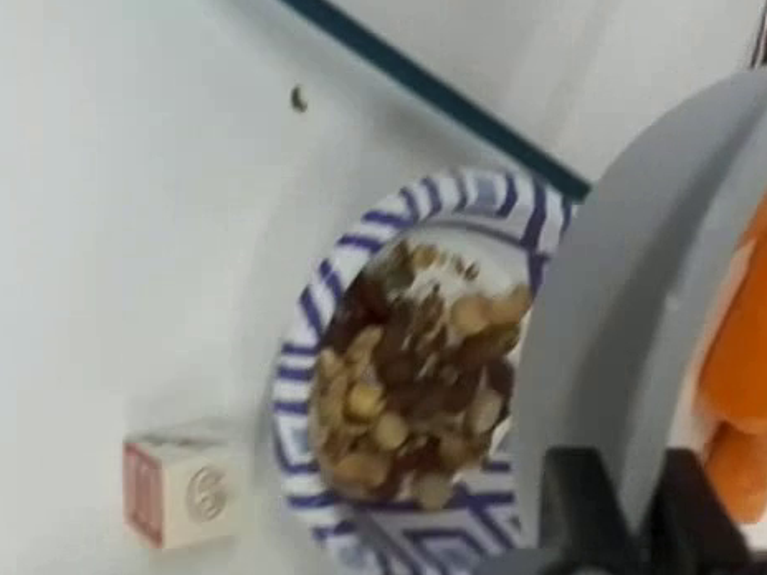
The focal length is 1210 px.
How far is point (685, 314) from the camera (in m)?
0.157
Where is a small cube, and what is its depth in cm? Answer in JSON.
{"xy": [177, 458], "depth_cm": 37.4}
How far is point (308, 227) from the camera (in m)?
0.405
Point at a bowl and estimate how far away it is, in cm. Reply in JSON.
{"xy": [486, 215], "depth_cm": 41.7}
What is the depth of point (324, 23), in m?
0.361
